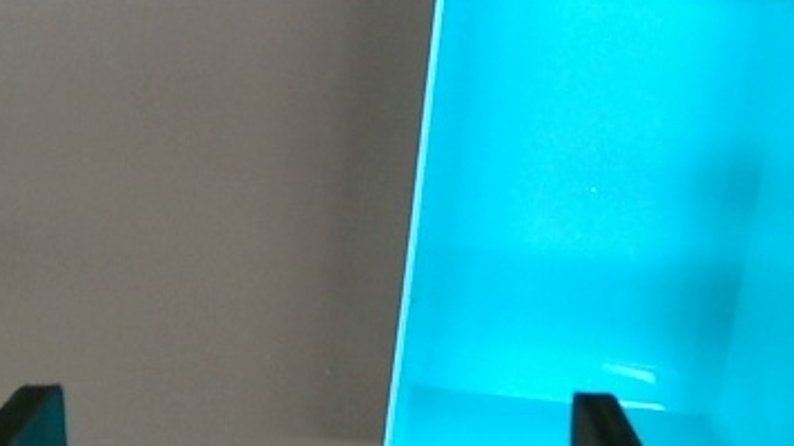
Question: Camera view: the turquoise bin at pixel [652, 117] left or right of the gripper?
Answer: Right

Question: i need the depth for the turquoise bin
Answer: 0.562 metres

